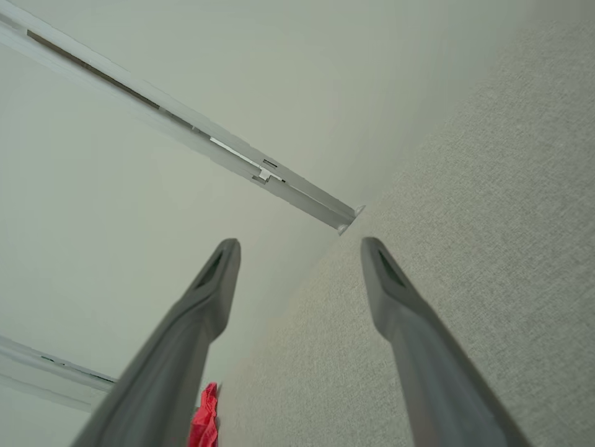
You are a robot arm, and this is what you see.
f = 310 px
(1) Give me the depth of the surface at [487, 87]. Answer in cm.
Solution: Approximately 34.5 centimeters.
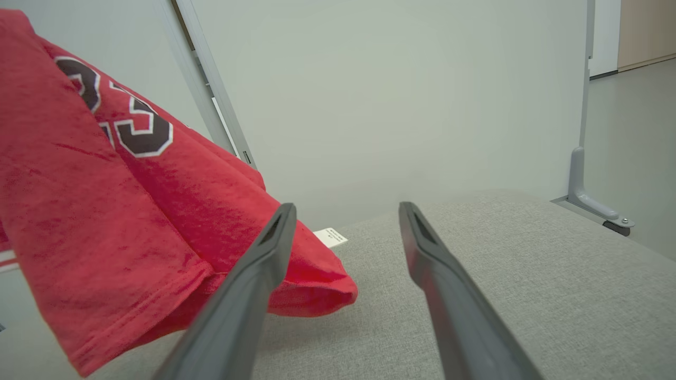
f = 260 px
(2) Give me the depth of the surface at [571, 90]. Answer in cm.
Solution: Approximately 71.5 centimeters.
